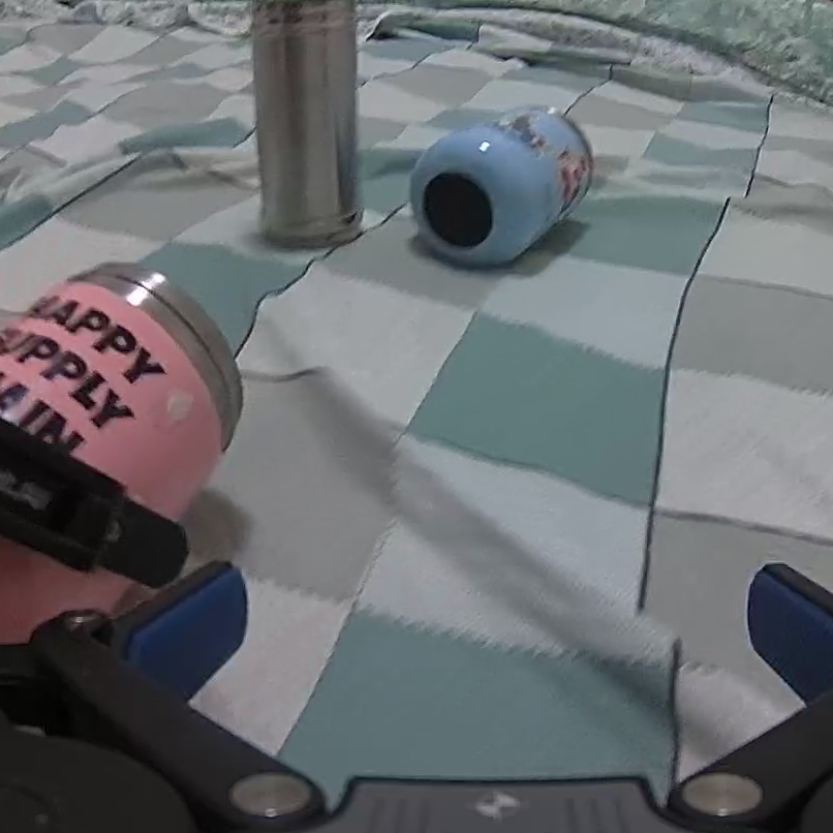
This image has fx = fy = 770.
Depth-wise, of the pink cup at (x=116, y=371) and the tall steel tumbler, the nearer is the pink cup.
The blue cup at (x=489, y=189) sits 16 inches from the camera.
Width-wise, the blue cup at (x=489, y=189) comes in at 3 inches.
